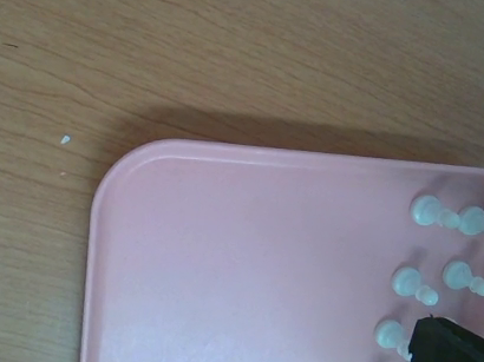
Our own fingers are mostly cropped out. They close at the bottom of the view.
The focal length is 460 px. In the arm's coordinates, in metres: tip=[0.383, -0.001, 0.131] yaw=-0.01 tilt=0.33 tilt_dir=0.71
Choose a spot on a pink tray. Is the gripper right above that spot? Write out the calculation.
Pink tray: pixel (243, 263)
Going straight down, the gripper lands at: (133, 204)
Error right in the picture ≈ 0.052 m
Error up in the picture ≈ -0.033 m
Picture right, in the arm's axes = (cos(yaw), sin(yaw)) = (cos(-0.01), sin(-0.01)) = (1.000, -0.010)
Picture up, in the arm's axes = (-sin(yaw), cos(yaw)) = (0.010, 1.000)
Move = error right * picture right + error up * picture up = 0.052 * (1.000, -0.010) + (-0.033) * (0.010, 1.000) = (0.052, -0.034) m
New position = tip + move = (0.383, -0.001) + (0.052, -0.034) = (0.435, -0.035) m
Length of the move = sqrt(0.052^2 + (-0.034)^2) = 0.062 m
Lined up (within 0.02 m)? 0.062 >= 0.02, so no
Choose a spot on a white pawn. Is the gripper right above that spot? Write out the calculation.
White pawn: pixel (406, 278)
Going straight down, the gripper lands at: (133, 204)
Error right in the picture ≈ 0.139 m
Error up in the picture ≈ -0.048 m
Picture right, in the arm's axes = (cos(yaw), sin(yaw)) = (cos(-0.01), sin(-0.01)) = (1.000, -0.010)
Picture up, in the arm's axes = (-sin(yaw), cos(yaw)) = (0.010, 1.000)
Move = error right * picture right + error up * picture up = 0.139 * (1.000, -0.010) + (-0.048) * (0.010, 1.000) = (0.139, -0.049) m
New position = tip + move = (0.383, -0.001) + (0.139, -0.049) = (0.522, -0.050) m
Length of the move = sqrt(0.139^2 + (-0.049)^2) = 0.147 m
Lined up (within 0.02 m)? 0.147 >= 0.02, so no
